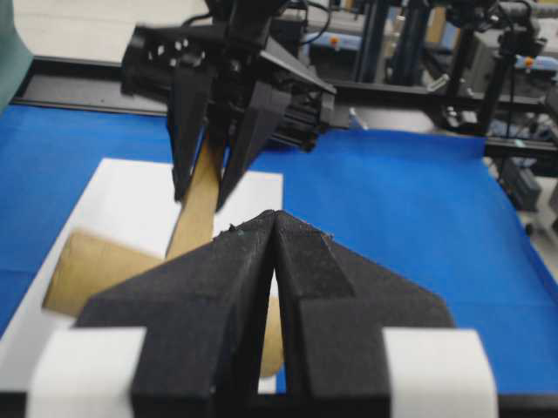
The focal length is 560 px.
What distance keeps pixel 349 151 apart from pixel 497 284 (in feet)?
2.20

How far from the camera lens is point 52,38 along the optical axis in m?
2.83

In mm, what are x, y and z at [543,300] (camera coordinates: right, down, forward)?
(46, 16, 93)

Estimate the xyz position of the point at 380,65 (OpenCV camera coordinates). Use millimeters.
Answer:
(430, -544, 2144)

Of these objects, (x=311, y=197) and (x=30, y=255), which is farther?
(x=311, y=197)

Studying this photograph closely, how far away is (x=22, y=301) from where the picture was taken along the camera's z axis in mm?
94

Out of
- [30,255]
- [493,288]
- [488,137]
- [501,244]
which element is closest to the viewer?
[493,288]

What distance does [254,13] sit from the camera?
1.105ft

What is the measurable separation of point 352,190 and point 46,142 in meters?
0.39

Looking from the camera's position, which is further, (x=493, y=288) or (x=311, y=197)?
(x=311, y=197)

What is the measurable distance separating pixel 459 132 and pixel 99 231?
22.61 inches

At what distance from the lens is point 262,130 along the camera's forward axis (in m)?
0.33

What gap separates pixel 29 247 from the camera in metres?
0.54

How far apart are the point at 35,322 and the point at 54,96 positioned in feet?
2.63

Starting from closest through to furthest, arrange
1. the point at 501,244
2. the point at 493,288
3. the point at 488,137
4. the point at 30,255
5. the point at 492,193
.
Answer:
1. the point at 493,288
2. the point at 30,255
3. the point at 501,244
4. the point at 492,193
5. the point at 488,137

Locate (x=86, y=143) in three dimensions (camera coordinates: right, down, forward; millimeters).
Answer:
(-235, -81, 713)

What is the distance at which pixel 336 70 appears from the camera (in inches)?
118.78

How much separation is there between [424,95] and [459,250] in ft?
2.85

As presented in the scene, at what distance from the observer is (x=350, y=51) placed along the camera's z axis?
2971 millimetres

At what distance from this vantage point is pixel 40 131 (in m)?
0.73

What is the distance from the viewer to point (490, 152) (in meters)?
0.81

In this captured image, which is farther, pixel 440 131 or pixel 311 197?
pixel 440 131

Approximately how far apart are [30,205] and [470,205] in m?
0.51
